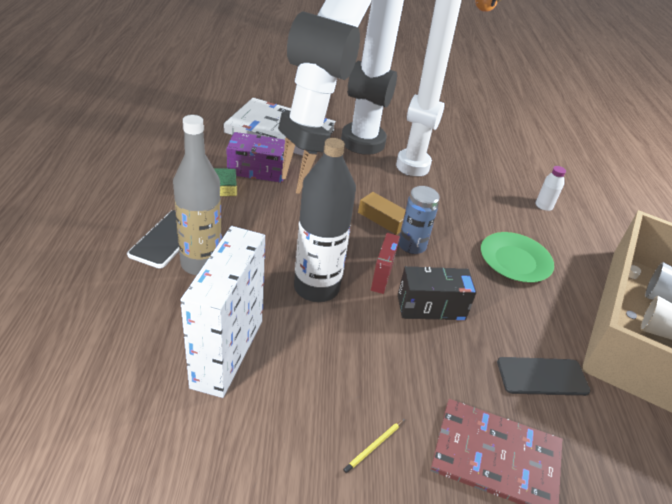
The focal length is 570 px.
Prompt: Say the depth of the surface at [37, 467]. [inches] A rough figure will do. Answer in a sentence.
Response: The depth at the surface at [37, 467] is 31 inches.

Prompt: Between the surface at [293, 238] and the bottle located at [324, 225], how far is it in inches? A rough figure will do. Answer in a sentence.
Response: A straight line from the bottle located at [324, 225] to the surface at [293, 238] would be 10 inches long.

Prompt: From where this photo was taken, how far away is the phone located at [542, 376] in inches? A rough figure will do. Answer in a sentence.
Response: The depth of the phone located at [542, 376] is 38 inches.

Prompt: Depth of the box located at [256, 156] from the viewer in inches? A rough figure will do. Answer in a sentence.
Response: The z-distance from the camera to the box located at [256, 156] is 51 inches.

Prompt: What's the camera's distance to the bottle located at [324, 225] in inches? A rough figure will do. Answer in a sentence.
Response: By my estimate, the bottle located at [324, 225] is 37 inches from the camera.

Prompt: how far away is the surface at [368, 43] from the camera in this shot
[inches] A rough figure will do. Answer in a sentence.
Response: In this image, the depth of the surface at [368, 43] is roughly 52 inches.

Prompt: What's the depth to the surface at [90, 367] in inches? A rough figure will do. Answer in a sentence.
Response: The distance between the lens and the surface at [90, 367] is 36 inches.

